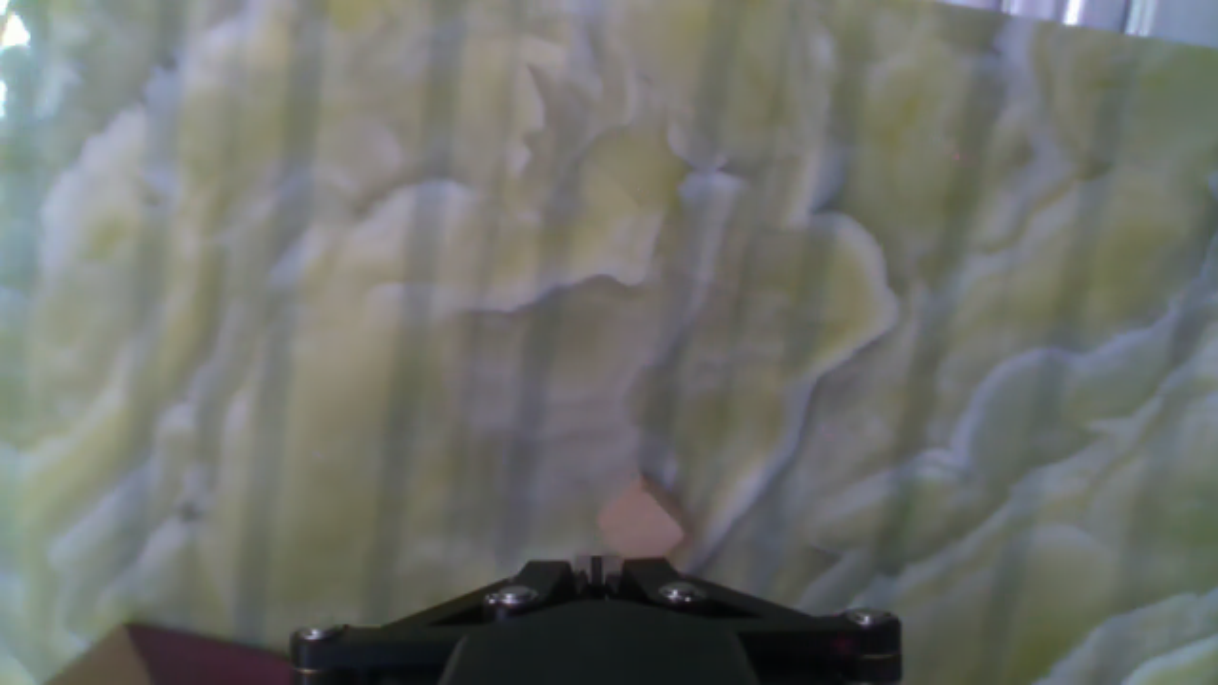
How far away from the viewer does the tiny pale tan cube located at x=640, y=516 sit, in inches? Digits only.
11

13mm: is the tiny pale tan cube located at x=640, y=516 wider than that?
yes

